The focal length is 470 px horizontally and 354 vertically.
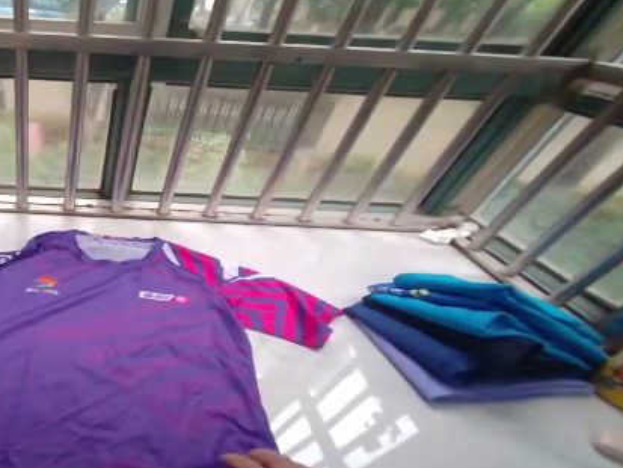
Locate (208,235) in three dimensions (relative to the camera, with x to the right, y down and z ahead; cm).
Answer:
(-19.4, 0.4, 99.2)

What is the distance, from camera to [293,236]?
1.079 m

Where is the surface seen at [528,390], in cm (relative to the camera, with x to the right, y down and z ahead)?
(26.0, 28.2, 84.4)

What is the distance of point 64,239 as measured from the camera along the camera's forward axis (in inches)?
31.05

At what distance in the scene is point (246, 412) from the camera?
601mm

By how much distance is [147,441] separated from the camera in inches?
20.23

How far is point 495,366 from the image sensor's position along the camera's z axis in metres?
0.769

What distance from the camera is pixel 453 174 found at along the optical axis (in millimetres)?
1246

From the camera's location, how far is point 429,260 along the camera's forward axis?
3.779 feet

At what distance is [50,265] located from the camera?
0.724m

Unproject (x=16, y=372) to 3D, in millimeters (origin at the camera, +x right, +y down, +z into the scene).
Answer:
(-349, 240, 513)

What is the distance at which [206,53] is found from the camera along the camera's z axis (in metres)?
0.787
